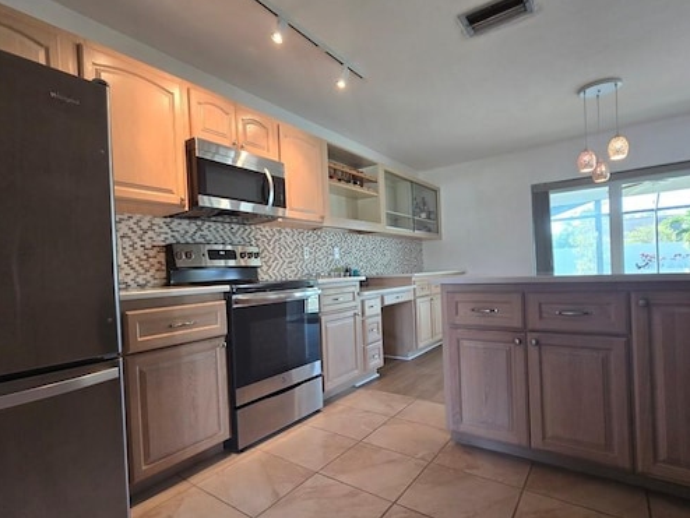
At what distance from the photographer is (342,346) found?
276 centimetres

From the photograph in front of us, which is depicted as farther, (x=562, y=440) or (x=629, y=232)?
(x=629, y=232)

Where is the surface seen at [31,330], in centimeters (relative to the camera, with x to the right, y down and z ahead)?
(-98, 22, 97)

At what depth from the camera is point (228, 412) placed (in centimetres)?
184

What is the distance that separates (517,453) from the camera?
6.12 ft

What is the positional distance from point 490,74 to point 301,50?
4.80 feet

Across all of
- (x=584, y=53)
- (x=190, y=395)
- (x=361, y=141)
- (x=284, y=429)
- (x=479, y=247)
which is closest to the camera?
(x=190, y=395)

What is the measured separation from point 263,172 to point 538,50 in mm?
2000

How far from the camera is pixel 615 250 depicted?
434 centimetres

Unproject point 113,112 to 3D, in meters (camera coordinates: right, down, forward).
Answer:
(-1.13, -0.71, 1.61)

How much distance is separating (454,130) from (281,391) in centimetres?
325

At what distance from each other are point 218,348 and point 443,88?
2620 mm

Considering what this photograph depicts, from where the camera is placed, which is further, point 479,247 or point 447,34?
point 479,247

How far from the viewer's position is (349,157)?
3654mm

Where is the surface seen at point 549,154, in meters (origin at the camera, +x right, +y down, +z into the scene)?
(2.43, -1.26, 4.66)

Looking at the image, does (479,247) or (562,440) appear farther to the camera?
(479,247)

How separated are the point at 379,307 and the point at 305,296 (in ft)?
3.54

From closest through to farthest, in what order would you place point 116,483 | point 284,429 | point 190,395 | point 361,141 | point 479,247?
point 116,483 < point 190,395 < point 284,429 < point 361,141 < point 479,247

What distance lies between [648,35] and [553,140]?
6.78ft

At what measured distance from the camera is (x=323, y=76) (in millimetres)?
2590

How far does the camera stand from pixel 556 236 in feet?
15.4

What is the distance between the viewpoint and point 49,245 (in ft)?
3.37

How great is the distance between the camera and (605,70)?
2925 millimetres
